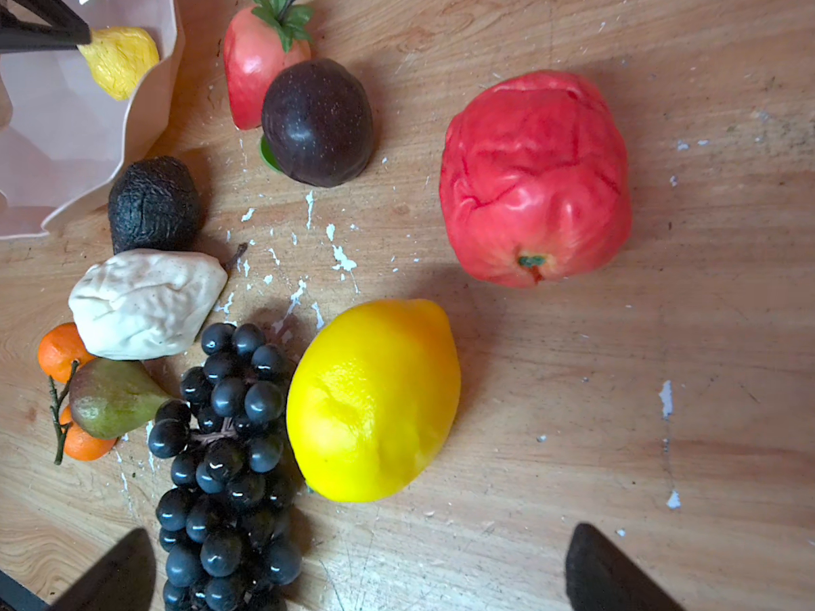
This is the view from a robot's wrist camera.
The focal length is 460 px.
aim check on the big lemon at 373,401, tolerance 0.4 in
No.
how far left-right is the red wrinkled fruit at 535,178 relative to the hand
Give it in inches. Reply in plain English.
Roughly 2.1 in right for the red wrinkled fruit at 535,178.
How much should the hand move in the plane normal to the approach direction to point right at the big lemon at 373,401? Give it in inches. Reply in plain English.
The sideways and vertical offset from the gripper's axis to the big lemon at 373,401 is 0.1 in right and 0.9 in down.
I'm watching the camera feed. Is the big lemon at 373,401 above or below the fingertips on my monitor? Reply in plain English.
The big lemon at 373,401 appears above the fingertips in the photo.
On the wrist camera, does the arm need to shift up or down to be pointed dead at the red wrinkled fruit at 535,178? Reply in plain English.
That's a move up.
